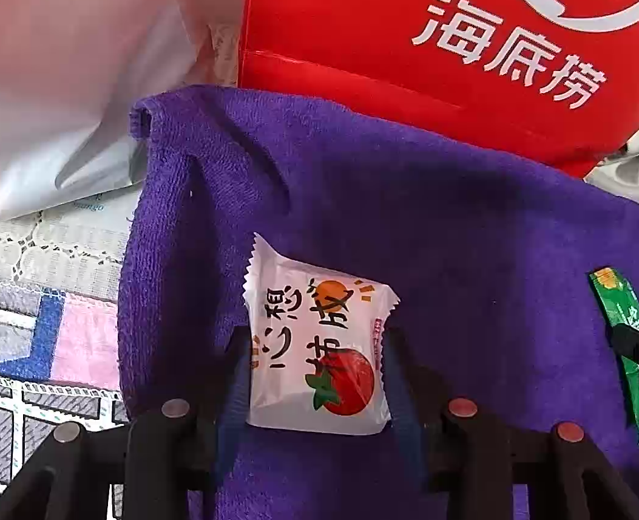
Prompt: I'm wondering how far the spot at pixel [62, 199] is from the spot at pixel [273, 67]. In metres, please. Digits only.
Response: 0.105

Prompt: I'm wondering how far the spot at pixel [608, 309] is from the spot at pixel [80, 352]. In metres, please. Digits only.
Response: 0.294

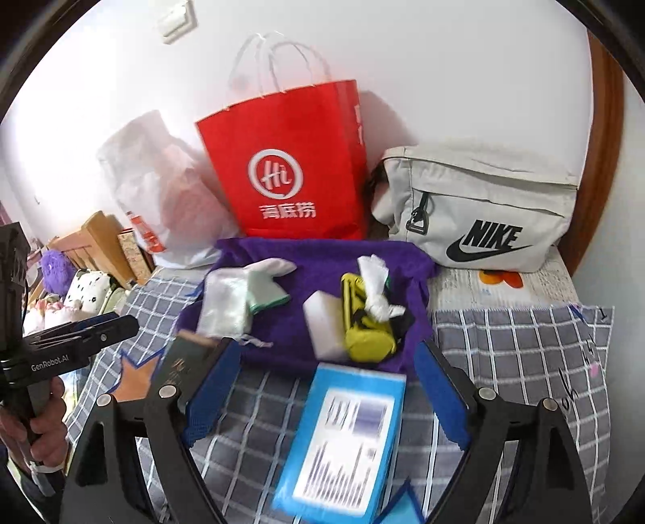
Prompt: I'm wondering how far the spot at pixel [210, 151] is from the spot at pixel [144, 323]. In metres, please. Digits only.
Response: 0.352

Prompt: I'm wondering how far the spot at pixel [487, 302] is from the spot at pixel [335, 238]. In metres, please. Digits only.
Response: 0.261

